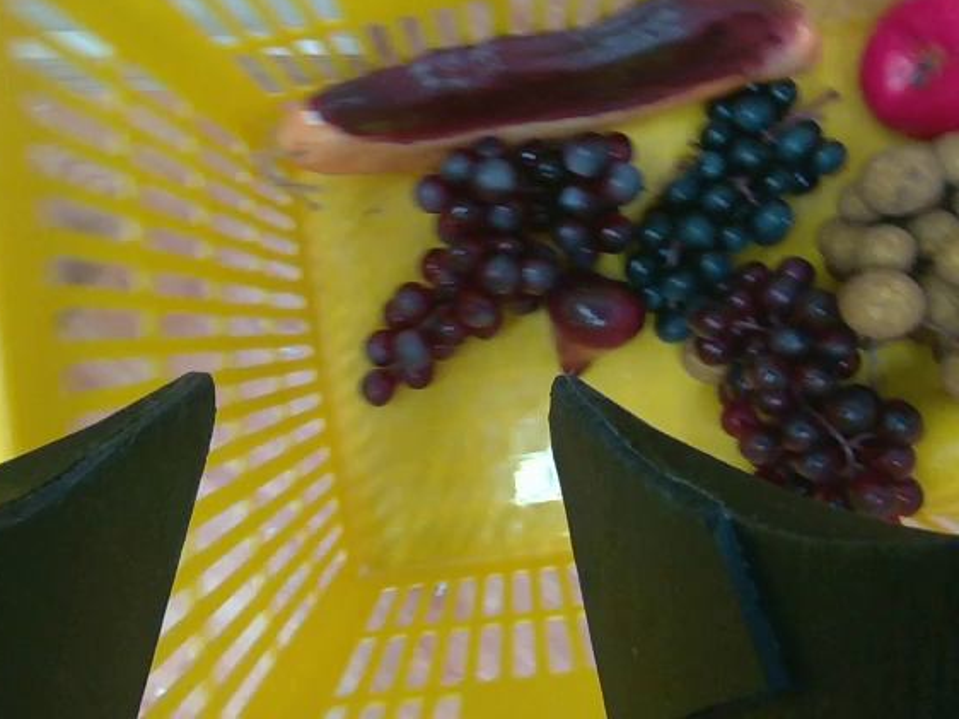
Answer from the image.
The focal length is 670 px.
- How far do the fingertips need to slide left or right to match up with the round fruit located at <881, 301>?
- 18.7 cm right
- Would the round fruit located at <881, 301> remain out ahead of the end effector after it moves 10 cm forward? (yes/no)
- no
